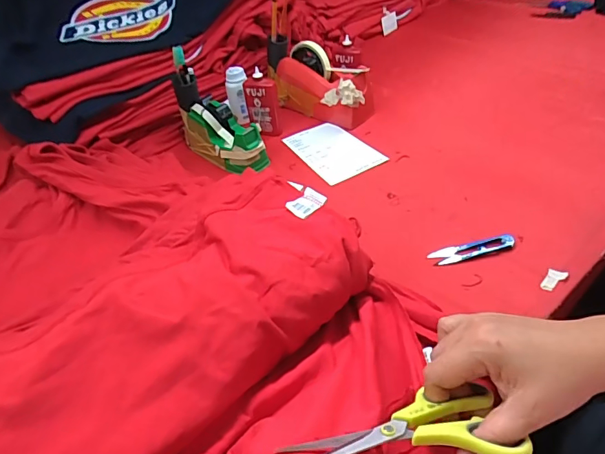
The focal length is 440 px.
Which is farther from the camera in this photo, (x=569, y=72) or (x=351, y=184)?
(x=569, y=72)

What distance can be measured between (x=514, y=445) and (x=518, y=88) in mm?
749

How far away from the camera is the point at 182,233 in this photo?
55.0 cm

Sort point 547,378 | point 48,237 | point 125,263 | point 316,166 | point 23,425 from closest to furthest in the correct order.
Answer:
point 547,378 < point 23,425 < point 125,263 < point 48,237 < point 316,166

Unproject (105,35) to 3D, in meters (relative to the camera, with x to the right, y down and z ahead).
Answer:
(-0.351, -0.340, 0.777)

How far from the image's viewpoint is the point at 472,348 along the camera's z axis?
0.331m

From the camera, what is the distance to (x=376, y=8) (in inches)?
41.35

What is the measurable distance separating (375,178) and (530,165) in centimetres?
24.6

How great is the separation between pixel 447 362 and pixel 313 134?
52.9 cm

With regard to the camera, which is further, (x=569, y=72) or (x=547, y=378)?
(x=569, y=72)

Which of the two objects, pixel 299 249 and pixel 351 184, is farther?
pixel 351 184

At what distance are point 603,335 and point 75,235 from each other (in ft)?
1.966

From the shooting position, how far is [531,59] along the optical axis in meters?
0.923

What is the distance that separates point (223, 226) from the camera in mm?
485

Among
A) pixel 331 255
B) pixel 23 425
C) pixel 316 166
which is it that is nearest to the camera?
pixel 23 425

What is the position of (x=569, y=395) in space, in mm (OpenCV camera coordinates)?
(190, 120, 313)

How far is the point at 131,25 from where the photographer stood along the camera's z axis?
31.88 inches

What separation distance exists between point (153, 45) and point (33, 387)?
613 mm

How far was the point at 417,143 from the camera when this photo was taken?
73.8 cm

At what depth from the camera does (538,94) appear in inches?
33.10

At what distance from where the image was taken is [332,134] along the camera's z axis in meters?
0.787

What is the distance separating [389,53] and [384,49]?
0.110ft

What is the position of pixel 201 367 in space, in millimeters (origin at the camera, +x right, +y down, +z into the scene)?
(-89, 123, 384)
